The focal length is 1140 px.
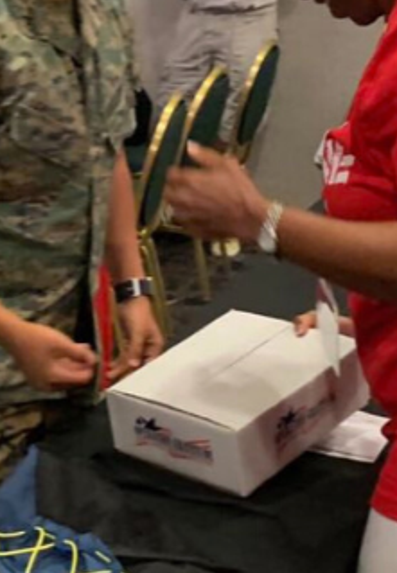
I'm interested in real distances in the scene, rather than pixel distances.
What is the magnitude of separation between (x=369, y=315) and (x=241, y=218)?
19cm

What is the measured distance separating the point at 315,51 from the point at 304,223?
2.92 meters

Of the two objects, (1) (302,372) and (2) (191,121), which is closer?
(1) (302,372)

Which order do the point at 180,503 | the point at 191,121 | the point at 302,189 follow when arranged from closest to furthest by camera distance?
1. the point at 180,503
2. the point at 191,121
3. the point at 302,189

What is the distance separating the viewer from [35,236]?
1360mm

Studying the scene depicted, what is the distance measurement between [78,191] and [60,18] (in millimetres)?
205

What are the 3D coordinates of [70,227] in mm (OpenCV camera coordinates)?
(-154, -72, 1390)

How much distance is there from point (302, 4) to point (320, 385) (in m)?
2.72

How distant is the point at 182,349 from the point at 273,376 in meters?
0.15

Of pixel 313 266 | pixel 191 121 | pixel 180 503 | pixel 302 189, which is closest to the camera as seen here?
pixel 313 266

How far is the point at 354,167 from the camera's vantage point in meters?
1.18

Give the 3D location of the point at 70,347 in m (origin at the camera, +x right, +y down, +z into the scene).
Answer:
(-0.14, 0.07, 1.32)

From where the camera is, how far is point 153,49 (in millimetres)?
4313

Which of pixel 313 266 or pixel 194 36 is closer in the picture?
pixel 313 266

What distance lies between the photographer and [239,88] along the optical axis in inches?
156

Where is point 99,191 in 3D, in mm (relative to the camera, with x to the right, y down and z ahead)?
(-121, -118, 1412)

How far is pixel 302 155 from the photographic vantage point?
4.08m

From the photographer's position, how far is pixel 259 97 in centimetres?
377

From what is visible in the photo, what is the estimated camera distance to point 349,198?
1188mm

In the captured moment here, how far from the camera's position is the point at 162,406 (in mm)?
1345

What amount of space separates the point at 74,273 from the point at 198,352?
0.20 m

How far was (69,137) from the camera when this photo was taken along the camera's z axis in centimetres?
135

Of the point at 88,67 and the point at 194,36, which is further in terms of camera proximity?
the point at 194,36
